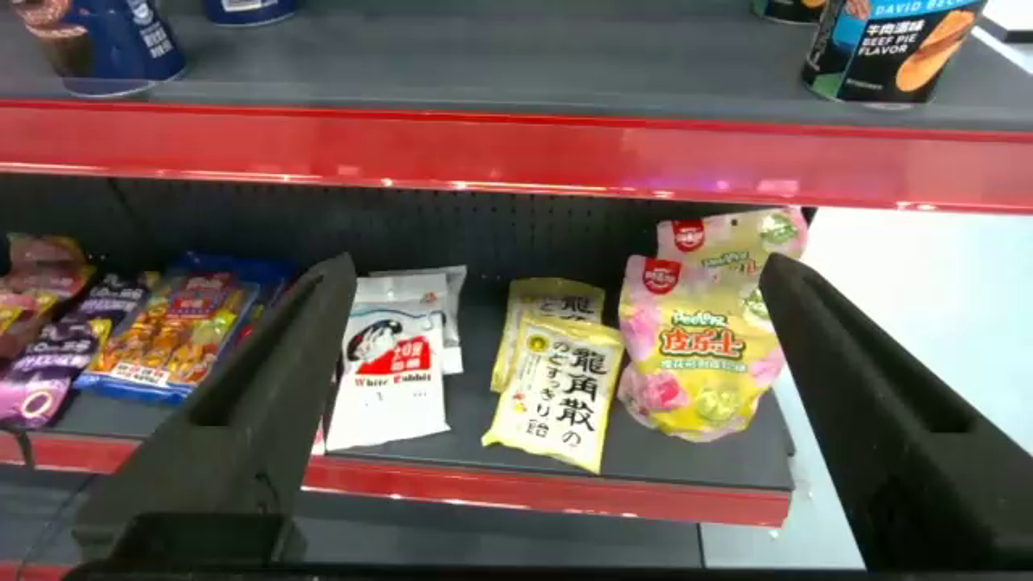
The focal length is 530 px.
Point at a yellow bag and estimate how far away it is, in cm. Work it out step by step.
Pixel: (557, 396)
Opposite edges: (513, 377), (608, 401)
Span in pixels = √((608 − 513)² + (401 − 377)²) = 98 px
Real span ≈ 11.4 cm
Depth = focal length × real span ÷ span in pixels = 530 × 11.4 ÷ 98 = 61.7 cm
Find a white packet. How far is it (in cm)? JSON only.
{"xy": [389, 405], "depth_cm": 60.7}
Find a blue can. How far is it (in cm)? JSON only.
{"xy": [105, 37], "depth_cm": 27.2}
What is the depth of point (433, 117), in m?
0.271
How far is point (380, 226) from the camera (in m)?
0.723
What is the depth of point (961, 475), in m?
0.071
